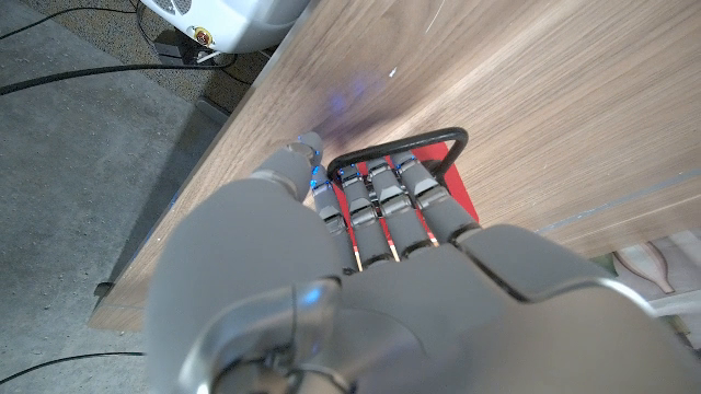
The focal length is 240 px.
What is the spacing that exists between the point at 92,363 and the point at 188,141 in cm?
71.6

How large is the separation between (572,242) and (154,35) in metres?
1.32

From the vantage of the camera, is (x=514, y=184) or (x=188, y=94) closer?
(x=514, y=184)

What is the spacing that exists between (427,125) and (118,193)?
0.95 m

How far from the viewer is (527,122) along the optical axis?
0.23m

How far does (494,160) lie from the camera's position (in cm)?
26.7

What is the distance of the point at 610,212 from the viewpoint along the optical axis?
394mm

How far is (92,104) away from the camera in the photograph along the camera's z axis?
0.79m

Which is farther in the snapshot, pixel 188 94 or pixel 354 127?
pixel 188 94

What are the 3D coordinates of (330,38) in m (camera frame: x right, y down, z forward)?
(-0.010, -0.100, 0.160)

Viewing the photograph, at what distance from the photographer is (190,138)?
1.00 m

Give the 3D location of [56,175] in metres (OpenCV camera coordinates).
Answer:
(-0.792, -0.070, 0.667)

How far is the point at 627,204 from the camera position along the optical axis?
0.38 meters

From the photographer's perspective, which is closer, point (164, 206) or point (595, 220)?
point (595, 220)

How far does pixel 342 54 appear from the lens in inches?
6.61

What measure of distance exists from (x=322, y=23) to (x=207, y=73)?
1073 millimetres

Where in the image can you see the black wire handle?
(408, 142)

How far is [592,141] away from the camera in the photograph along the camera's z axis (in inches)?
10.25
